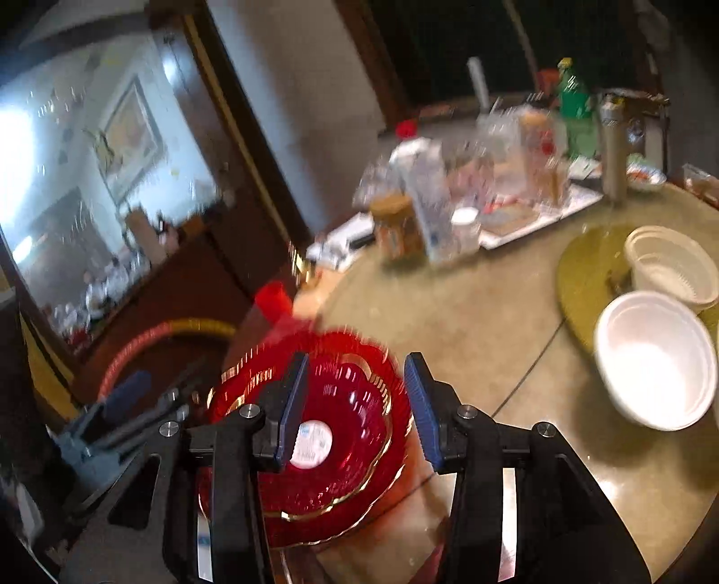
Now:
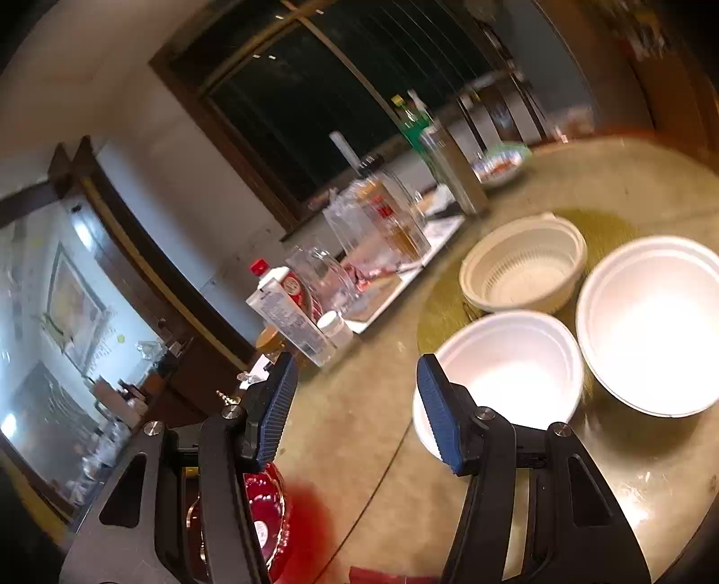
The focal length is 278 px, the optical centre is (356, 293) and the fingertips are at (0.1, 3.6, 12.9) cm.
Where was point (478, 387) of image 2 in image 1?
[621, 355]
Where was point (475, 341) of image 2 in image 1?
[641, 308]
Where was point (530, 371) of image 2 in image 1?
[666, 361]
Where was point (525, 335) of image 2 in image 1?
[678, 327]
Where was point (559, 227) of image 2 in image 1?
[702, 260]
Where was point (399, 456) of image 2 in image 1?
[518, 394]
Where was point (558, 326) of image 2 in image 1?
[705, 334]
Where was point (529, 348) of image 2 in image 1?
[675, 340]
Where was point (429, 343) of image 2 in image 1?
[574, 290]
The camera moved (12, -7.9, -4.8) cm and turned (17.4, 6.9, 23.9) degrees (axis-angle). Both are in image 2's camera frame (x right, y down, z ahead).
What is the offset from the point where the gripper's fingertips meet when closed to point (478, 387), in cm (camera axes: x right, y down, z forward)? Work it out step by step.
Same point in image 1: (621, 355)
Lens distortion: too large to triangulate
Estimated depth ≈ 21.3 cm
Right of the camera ≈ 10.5 cm
Down from the camera ≈ 8.1 cm
Offset = (right, down, depth) - fingertips = (10.5, 8.1, 21.3) - (0.1, 3.6, 12.9) = (10.4, 4.5, 8.4) cm
Between the fingers? no
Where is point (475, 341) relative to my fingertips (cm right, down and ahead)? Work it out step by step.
Same point in image 1: (641, 308)
Lens distortion: too large to triangulate
Estimated depth ≈ 21.9 cm
Right of the camera ≈ 10.1 cm
Down from the camera ≈ 4.1 cm
Offset = (right, down, depth) - fingertips = (10.1, 4.1, 21.9) - (0.1, 3.6, 12.9) = (10.0, 0.5, 9.0) cm
Between the fingers? no
